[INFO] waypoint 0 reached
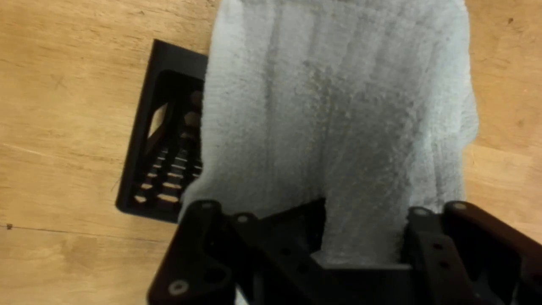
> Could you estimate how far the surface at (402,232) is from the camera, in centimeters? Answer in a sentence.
The camera is separated from the surface at (402,232) by 10.3 cm.
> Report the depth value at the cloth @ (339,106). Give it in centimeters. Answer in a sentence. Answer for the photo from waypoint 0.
The image puts the cloth @ (339,106) at a depth of 14.1 cm.
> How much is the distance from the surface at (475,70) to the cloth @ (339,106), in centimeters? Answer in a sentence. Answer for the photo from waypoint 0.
The distance separating the surface at (475,70) and the cloth @ (339,106) is roughly 24.1 cm.
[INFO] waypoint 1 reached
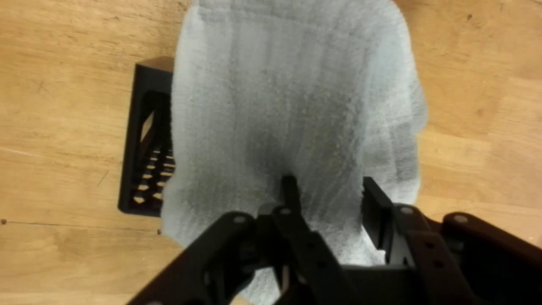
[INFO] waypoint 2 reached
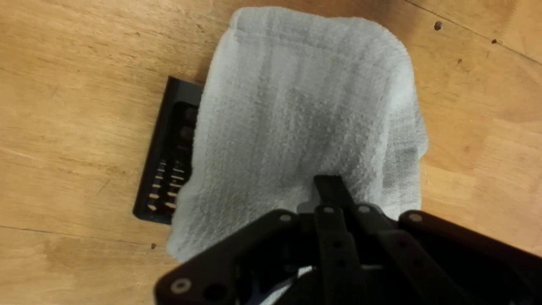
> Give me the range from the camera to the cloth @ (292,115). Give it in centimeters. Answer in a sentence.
The estimated depth of the cloth @ (292,115) from the camera is 15.8 cm.
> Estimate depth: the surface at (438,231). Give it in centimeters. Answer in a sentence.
Relative to the camera, the surface at (438,231) sits at a depth of 11.1 cm.
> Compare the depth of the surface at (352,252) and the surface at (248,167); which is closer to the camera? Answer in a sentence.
Between the surface at (352,252) and the surface at (248,167), the one that comes first in depth is the surface at (352,252).
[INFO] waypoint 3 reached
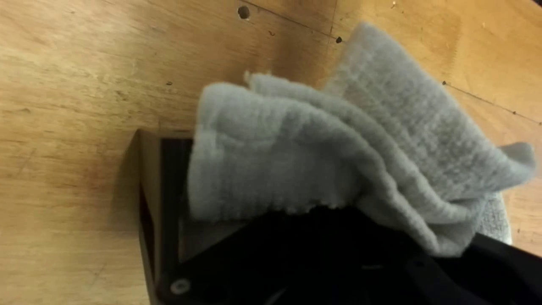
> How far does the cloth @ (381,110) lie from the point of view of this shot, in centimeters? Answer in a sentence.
Along the camera's viewing axis, the cloth @ (381,110) is 9.9 cm out.
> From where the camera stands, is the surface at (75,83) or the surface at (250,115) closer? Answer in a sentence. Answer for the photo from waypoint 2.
Looking at the surface at (75,83) and the surface at (250,115), what sits nearer the lens is the surface at (250,115).
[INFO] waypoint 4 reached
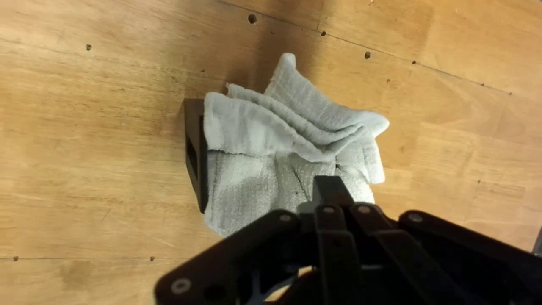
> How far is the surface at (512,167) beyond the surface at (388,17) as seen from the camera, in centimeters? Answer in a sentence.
The surface at (512,167) is more remote from the camera than the surface at (388,17) by 16.3 cm.
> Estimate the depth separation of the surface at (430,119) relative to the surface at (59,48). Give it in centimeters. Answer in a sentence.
From the viewpoint, the surface at (430,119) is farther than the surface at (59,48) by approximately 17.8 cm.
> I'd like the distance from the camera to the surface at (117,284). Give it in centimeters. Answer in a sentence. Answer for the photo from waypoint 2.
The surface at (117,284) has a depth from the camera of 31.5 cm.
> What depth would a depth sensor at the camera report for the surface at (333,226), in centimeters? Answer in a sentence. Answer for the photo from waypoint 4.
Seen from the camera, the surface at (333,226) lies at a depth of 11.4 cm.
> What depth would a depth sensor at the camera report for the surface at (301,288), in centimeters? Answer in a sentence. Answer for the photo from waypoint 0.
Relative to the camera, the surface at (301,288) sits at a depth of 7.8 cm.
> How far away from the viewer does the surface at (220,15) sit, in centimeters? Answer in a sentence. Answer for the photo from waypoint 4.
The range from the camera to the surface at (220,15) is 33.2 cm.
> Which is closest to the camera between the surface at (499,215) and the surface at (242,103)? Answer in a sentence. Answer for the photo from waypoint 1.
Comparing the surface at (499,215) with the surface at (242,103), the nearer to the camera is the surface at (242,103).
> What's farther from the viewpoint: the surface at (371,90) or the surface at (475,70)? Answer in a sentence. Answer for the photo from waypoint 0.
Depth comparison of the surface at (371,90) and the surface at (475,70): the farther is the surface at (475,70).
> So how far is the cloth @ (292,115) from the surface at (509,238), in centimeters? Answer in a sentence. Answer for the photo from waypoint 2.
The surface at (509,238) lies at a distance from the cloth @ (292,115) of about 45.1 cm.
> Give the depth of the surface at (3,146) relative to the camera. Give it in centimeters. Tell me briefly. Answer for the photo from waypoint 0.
The depth of the surface at (3,146) is 24.6 cm.
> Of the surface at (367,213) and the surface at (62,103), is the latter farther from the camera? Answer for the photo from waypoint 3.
Yes
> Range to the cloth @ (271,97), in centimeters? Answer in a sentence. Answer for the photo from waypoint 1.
As far as I can tell, the cloth @ (271,97) is 13.7 cm from the camera.
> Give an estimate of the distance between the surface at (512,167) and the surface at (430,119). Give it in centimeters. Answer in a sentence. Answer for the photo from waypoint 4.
The 3D distance between the surface at (512,167) and the surface at (430,119) comes to 23.1 cm.
